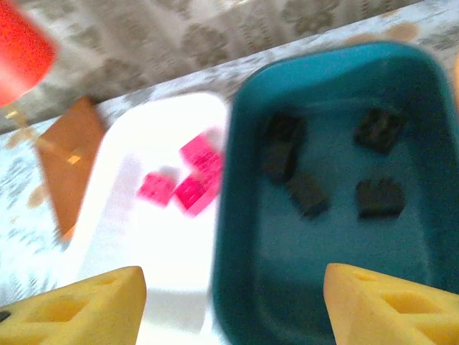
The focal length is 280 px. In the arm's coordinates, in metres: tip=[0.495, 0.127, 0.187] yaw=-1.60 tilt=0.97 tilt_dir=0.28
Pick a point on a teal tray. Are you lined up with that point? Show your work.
Teal tray: pixel (273, 253)
Spot straight below the gripper: (315, 298)
Error right in the image ≈ -0.031 m
Error up in the image ≈ 0.039 m
Image right, in the arm's axes = (cos(yaw), sin(yaw)) = (cos(-1.60), sin(-1.60)) = (-0.029, -1.000)
Image up, in the arm's axes = (-sin(yaw), cos(yaw)) = (1.000, -0.029)
Move = error right × image right + error up × image up = -0.031 × (-0.029, -1.000) + 0.039 × (1.000, -0.029) = (0.040, 0.030) m
Goal = tip + move = (0.495, 0.127) + (0.040, 0.030) = (0.535, 0.157) m
Distance to move = √(0.040² + 0.030²) = 0.050 m
Lined up (within 0.02 m)? 0.050 ≥ 0.02, so no
